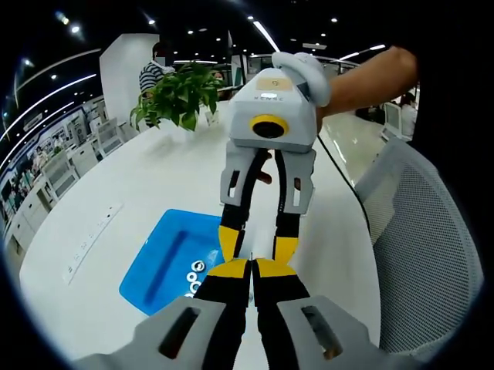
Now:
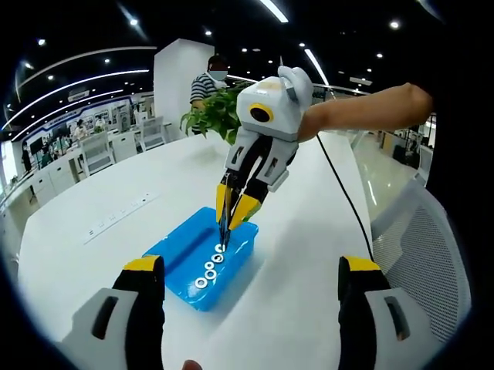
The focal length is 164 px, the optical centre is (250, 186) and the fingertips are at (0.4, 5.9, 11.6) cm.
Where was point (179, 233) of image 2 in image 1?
[149, 247]
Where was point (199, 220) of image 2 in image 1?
[168, 225]
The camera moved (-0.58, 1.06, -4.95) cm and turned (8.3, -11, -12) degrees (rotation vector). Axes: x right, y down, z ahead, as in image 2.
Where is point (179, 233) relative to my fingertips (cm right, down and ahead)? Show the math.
Match in image 1: (149, 247)
Lens distortion: too large to triangulate
Estimated depth ≈ 25.8 cm
Right of the camera ≈ -12.4 cm
Down from the camera ≈ 8.2 cm
Offset = (right, down, depth) - fingertips = (-12.4, 8.2, 25.8) - (0.4, 5.9, 11.6) = (-12.8, 2.3, 14.2) cm
Between the fingers? no
